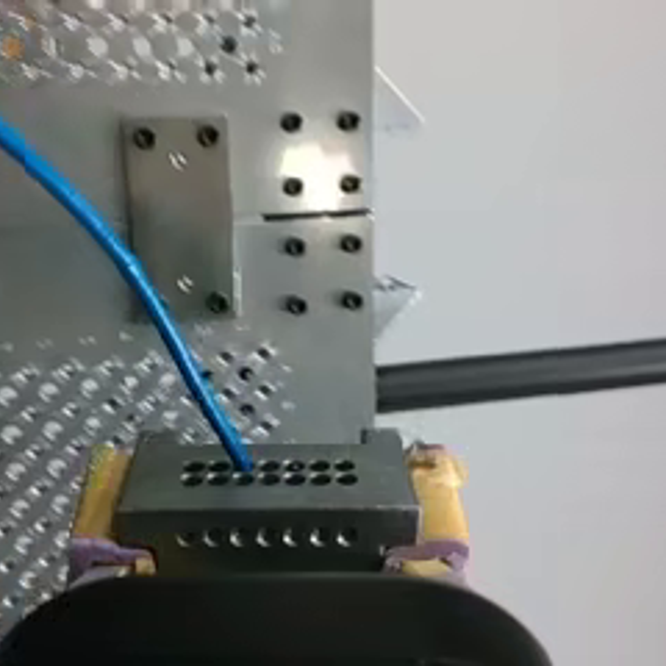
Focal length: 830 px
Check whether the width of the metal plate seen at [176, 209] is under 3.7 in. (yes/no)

Yes.

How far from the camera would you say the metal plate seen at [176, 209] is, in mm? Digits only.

402

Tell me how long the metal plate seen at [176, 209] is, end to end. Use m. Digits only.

0.097

